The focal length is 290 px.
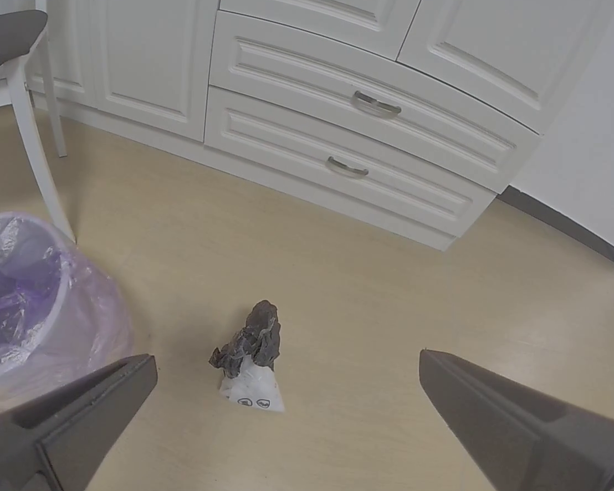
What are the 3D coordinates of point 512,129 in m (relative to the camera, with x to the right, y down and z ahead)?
(0.477, -0.251, 0.549)

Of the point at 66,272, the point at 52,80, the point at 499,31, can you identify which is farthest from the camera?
the point at 52,80

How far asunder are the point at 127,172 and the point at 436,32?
0.840m

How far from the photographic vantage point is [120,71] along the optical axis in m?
0.612

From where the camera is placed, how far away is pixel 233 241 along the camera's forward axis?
2.219 feet

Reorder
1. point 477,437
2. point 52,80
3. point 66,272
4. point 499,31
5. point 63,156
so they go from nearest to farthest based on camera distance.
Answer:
point 477,437 < point 66,272 < point 499,31 < point 52,80 < point 63,156

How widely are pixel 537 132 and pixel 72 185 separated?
1182mm

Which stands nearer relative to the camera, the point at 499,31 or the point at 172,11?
the point at 499,31

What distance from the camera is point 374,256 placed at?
0.785 metres

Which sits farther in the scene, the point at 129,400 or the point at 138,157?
the point at 138,157

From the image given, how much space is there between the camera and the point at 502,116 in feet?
1.758

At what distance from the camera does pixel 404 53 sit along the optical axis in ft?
1.626

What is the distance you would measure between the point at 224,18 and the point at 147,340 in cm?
68.0

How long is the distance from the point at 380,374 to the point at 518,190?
1.304 m

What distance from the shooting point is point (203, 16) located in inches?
19.46

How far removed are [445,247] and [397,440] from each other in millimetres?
579

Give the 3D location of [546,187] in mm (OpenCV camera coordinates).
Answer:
(1265, -269, 1253)

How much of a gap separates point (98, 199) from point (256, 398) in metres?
0.609

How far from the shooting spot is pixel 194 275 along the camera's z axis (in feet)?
1.930

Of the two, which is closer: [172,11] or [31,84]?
[172,11]

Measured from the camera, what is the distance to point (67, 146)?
0.691m

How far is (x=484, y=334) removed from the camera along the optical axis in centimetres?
71.6

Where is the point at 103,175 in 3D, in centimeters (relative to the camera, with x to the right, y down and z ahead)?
(-56.6, -18.6, 67.1)
